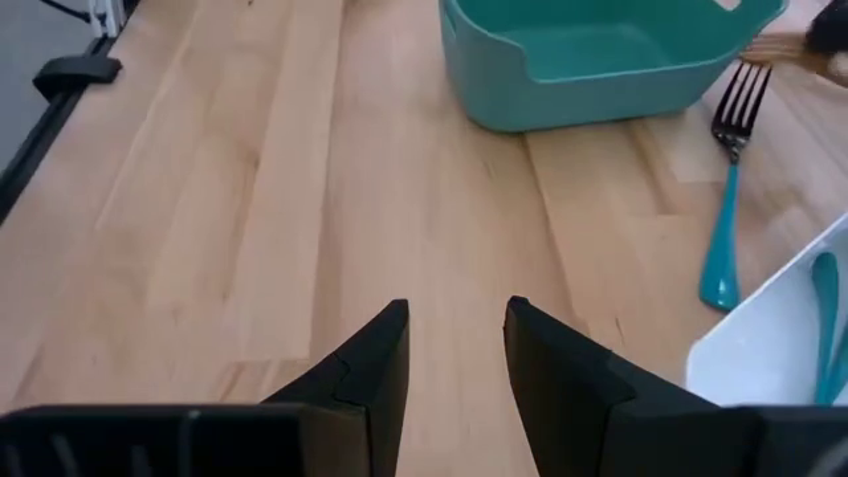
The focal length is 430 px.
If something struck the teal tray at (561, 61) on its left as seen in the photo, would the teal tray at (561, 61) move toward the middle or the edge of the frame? The edge
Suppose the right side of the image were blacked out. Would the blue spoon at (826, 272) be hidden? Yes
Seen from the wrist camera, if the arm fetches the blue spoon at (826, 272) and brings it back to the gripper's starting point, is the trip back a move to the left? Yes
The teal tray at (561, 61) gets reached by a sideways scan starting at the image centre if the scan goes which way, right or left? Right
